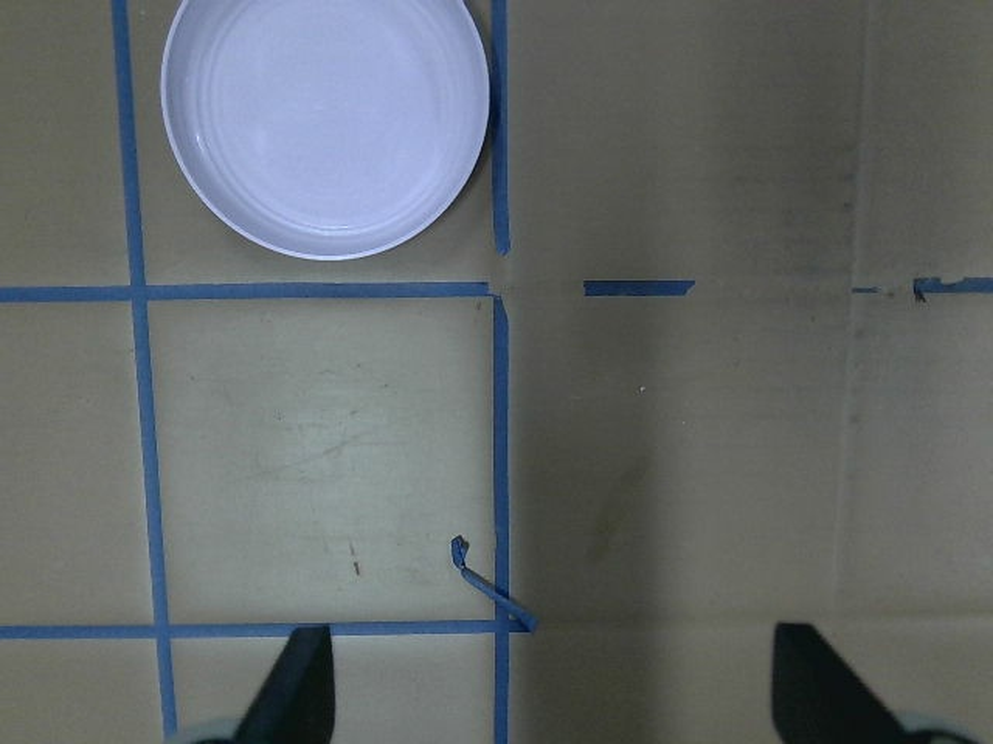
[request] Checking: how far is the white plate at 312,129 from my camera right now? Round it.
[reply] 18 inches
